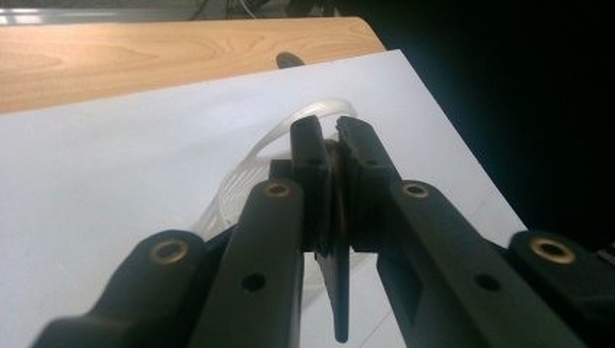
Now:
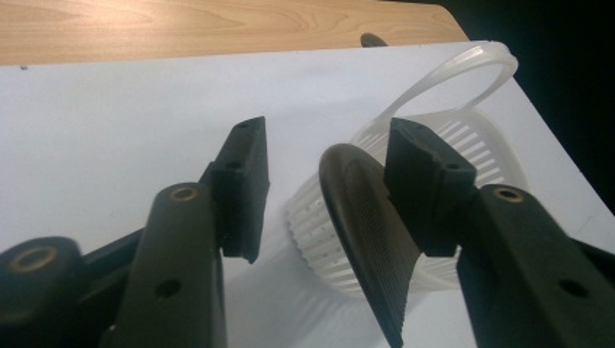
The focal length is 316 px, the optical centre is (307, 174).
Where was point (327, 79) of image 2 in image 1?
[237, 105]
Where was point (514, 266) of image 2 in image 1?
on the gripper
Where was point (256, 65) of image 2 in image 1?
[166, 100]
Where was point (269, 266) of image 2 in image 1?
hidden
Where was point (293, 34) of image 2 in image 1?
[208, 61]
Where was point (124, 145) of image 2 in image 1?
[37, 190]
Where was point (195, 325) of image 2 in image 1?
on the gripper
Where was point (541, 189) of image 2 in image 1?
[441, 183]
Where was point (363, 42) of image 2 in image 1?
[279, 61]
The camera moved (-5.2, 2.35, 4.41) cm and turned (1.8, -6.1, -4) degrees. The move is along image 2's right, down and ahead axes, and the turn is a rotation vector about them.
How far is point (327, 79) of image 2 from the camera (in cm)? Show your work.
Same point in image 1: (237, 105)
Lens distortion: small
Without the rotation = (237, 105) rotated by (-1.8, 6.1, 4) degrees = (276, 113)
Shift in x = 276 - 327 = -51 px
Pixels from centre = 276 - 307 = -31 px
Depth = (focal length * move right - pixels from centre * move ahead) / shift = (316 * (-5.2) - (-31) * 4.41) / (-51) = (-1643.2 - (-136.71)) / (-51) = -1506.49 / (-51) = 29.5 cm
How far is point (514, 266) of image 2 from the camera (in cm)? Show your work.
Same point in image 1: it moves with the camera, so can't triangulate
Estimated depth ≈ 5.8 cm
